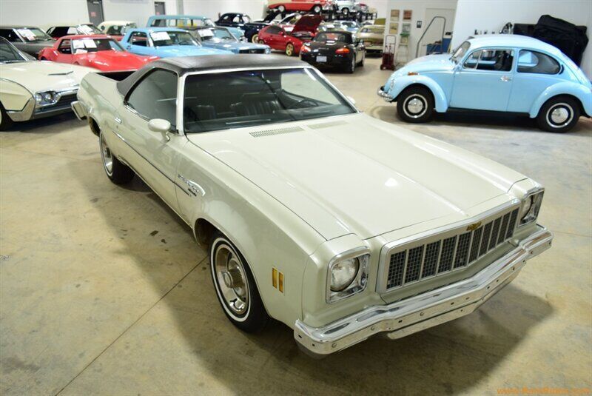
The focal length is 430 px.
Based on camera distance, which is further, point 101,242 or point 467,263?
point 101,242

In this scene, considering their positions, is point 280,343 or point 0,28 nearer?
point 280,343

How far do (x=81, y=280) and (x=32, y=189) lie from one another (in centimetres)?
210

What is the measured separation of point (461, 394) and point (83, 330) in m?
2.17

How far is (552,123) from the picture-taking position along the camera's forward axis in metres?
7.25

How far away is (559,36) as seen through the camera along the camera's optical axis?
32.0 feet

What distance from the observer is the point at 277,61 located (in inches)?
140

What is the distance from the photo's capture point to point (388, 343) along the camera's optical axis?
2.50 metres

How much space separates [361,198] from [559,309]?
5.68 ft

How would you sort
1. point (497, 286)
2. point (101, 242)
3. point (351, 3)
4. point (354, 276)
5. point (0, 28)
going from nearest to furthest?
point (354, 276)
point (497, 286)
point (101, 242)
point (0, 28)
point (351, 3)

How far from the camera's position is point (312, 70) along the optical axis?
3721 mm

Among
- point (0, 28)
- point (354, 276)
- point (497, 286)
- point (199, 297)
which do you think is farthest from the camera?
point (0, 28)

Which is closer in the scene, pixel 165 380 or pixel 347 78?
pixel 165 380

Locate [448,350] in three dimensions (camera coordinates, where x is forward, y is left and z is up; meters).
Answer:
(2.46, -0.88, -0.88)

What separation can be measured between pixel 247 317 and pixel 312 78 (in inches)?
84.7

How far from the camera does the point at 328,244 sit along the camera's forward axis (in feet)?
5.90

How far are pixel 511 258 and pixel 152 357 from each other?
205 centimetres

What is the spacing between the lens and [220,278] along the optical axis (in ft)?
8.66

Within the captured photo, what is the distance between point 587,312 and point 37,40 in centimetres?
1336

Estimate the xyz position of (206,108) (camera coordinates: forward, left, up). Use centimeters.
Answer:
(306, 64, 65)

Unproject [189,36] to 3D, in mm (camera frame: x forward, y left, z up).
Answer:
(10461, 2631, 3970)

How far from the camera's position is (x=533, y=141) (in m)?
6.80

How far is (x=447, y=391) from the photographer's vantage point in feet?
7.15
